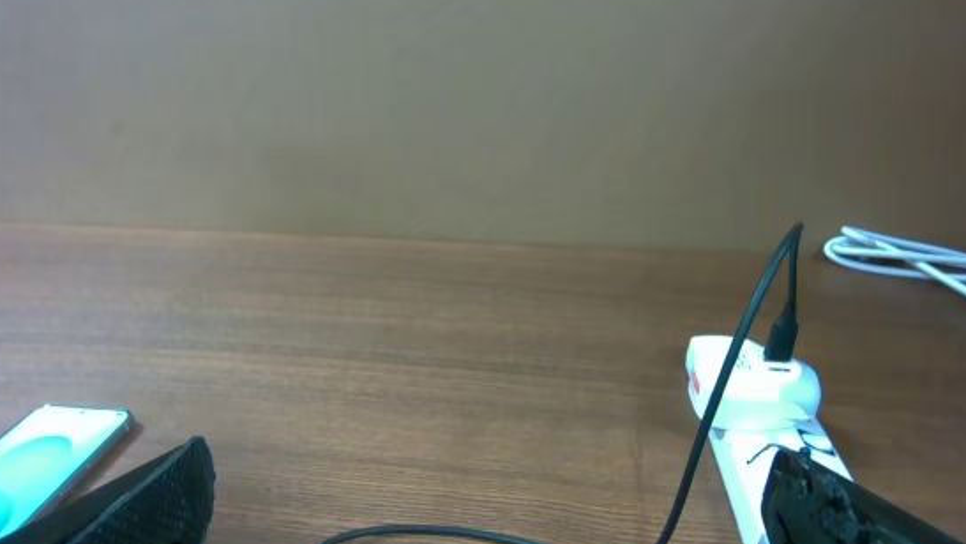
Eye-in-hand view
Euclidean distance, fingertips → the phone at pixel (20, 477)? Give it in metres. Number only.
0.357
